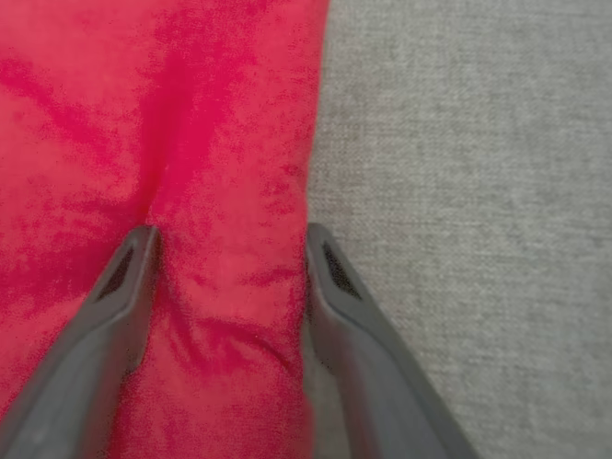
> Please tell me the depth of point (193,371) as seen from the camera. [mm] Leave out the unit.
90
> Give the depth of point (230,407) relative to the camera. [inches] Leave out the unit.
3.4
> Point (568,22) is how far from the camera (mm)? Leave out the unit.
126
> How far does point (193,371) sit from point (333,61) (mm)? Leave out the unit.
86
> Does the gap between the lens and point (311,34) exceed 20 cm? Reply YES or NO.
NO
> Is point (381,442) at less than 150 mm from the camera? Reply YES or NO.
YES
